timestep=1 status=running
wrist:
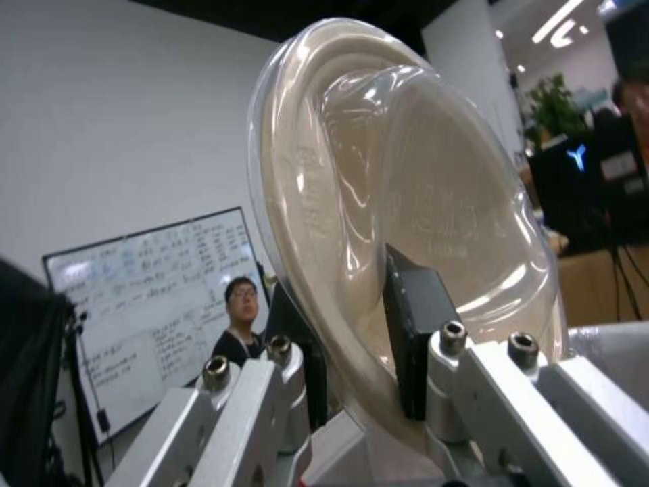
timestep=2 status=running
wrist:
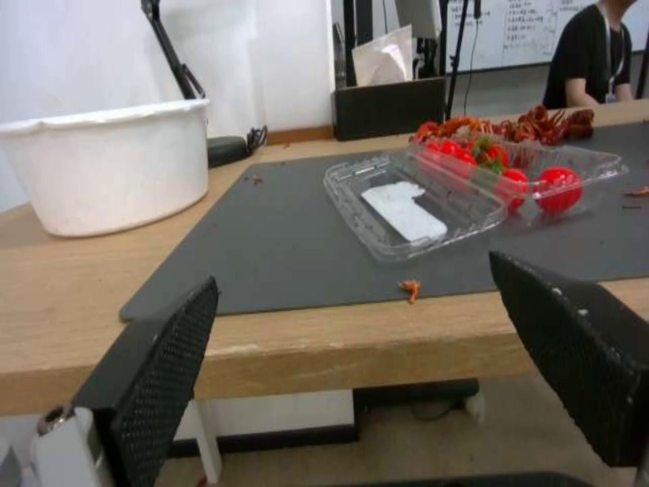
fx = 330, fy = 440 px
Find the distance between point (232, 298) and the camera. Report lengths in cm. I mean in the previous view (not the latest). About 194cm.
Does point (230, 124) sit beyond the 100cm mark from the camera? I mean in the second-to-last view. Yes.
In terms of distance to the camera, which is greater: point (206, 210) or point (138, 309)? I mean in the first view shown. I think point (206, 210).
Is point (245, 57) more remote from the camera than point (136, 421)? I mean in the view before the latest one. Yes.
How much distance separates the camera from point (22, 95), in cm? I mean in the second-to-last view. Depth: 199cm.
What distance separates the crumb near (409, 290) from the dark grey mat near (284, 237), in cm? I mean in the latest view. They're about 13cm apart.
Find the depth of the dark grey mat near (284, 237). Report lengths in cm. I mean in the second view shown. The depth is 28cm.
